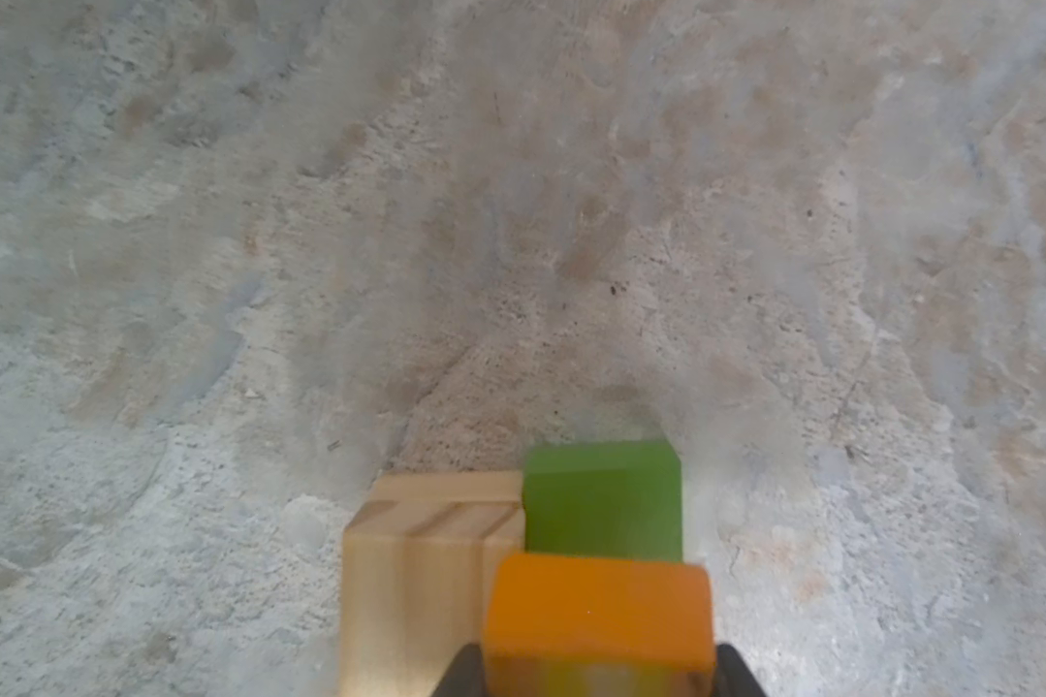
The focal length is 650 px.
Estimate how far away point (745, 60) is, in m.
0.128
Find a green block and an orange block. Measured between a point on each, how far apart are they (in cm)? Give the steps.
Green block: pixel (603, 492), depth ~ 12.1 cm
Orange block: pixel (597, 630), depth ~ 8.2 cm
Offset across the image ~ 0.6 cm
Depth offset = 12.1 - 8.2 = 3.9 cm
Straight-line distance = sqrt(offset across the image**2 + depth offset**2) = sqrt(0.6**2 + 3.9**2) = 3.9 cm
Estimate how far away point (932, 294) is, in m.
0.134
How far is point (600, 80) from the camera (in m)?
0.127
